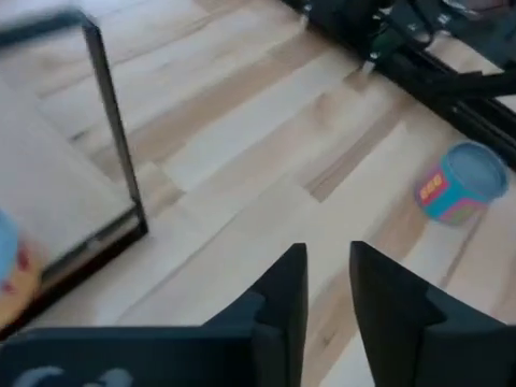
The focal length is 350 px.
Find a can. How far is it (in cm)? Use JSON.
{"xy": [462, 183], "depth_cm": 30.2}
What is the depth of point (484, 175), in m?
0.321
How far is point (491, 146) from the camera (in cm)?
41.5
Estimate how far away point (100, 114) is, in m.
0.314
